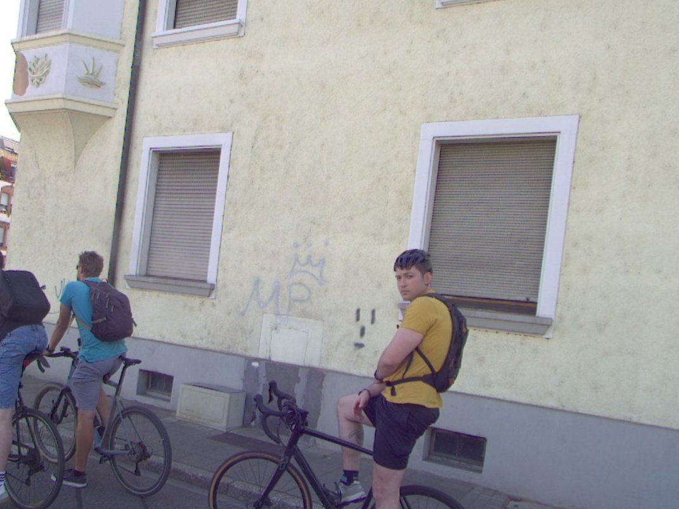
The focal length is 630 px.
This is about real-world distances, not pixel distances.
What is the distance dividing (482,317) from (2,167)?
6976 centimetres

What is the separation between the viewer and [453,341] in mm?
3563

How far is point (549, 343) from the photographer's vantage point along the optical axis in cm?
638

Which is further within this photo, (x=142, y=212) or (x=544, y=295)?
(x=142, y=212)

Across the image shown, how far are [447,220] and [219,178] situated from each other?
117 inches

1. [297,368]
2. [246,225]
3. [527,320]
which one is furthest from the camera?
[246,225]

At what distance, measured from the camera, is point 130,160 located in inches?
349

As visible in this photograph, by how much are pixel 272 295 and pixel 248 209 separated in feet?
3.71

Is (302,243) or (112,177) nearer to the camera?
(302,243)

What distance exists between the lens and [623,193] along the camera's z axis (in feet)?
20.8

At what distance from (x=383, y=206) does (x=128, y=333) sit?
3.44 metres

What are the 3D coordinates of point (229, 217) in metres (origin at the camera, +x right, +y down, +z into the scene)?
(-1.42, -0.47, 8.05)

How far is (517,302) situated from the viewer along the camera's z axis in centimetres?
675

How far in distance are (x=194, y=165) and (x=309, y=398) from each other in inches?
139

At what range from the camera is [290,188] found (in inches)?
304

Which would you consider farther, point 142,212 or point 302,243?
point 142,212

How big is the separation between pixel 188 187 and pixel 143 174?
2.34 feet

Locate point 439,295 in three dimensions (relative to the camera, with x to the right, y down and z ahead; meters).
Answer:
(0.55, 0.23, 3.66)

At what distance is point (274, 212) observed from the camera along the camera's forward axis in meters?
7.77

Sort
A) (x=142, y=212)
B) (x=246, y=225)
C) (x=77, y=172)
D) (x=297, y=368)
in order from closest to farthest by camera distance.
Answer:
(x=297, y=368), (x=246, y=225), (x=142, y=212), (x=77, y=172)

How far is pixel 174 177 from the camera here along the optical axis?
8706 millimetres

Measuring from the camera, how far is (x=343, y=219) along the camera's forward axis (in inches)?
292

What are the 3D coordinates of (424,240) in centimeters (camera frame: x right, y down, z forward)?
(90, -13, 701)
